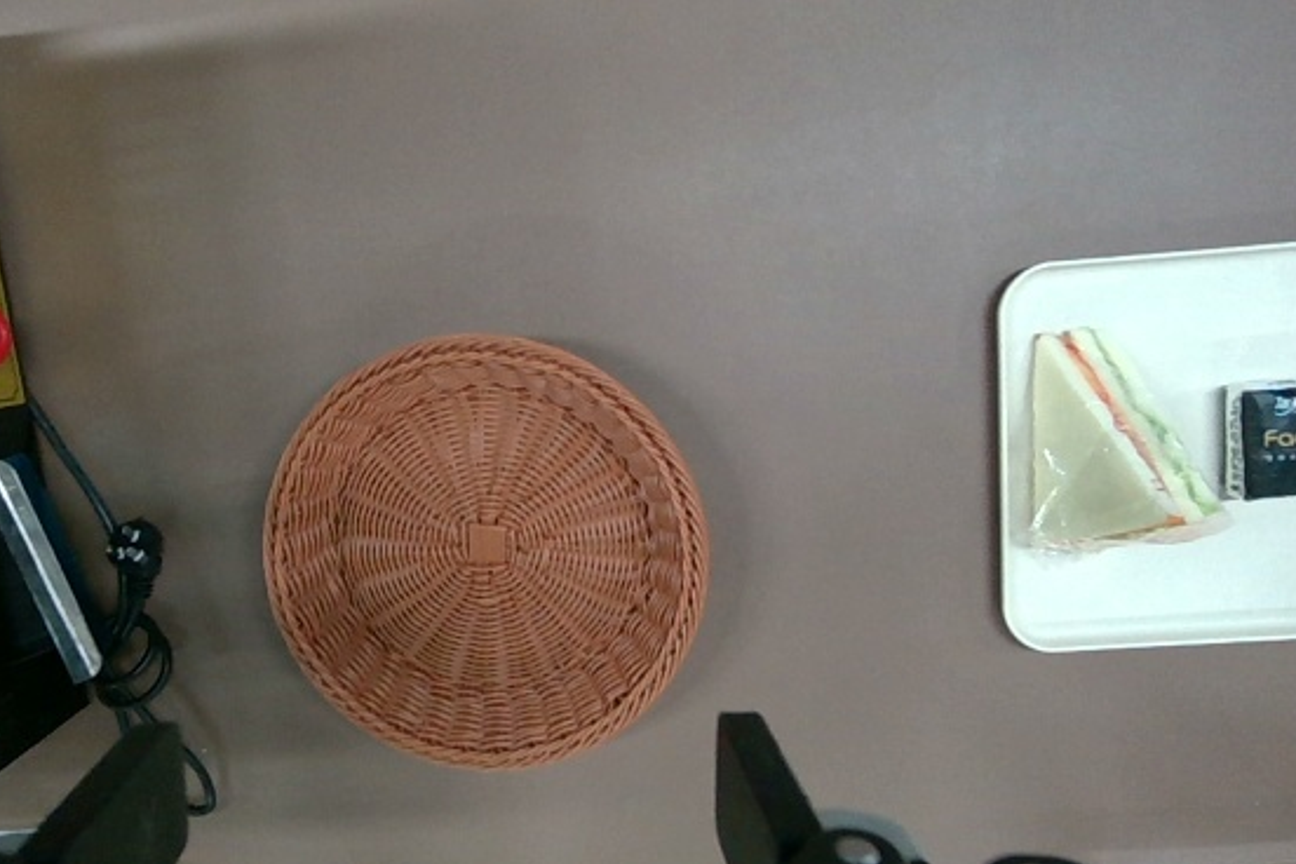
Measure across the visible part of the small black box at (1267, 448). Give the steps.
Physical span ~ 7.4 cm
Opposite edges: (1267, 383), (1267, 498)
Span in the image = 498 - 383 = 115 px
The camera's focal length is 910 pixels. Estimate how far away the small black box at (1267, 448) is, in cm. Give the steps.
Distance from the camera = focal length * physical span / span in the image = 910 * 7.4 / 115 = 58.6 cm
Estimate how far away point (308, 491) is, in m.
0.619
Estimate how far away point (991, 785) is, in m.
0.650
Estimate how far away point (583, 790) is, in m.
0.671
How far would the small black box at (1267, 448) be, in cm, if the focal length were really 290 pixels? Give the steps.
Distance from the camera = focal length * physical span / span in the image = 290 * 7.4 / 115 = 18.7 cm
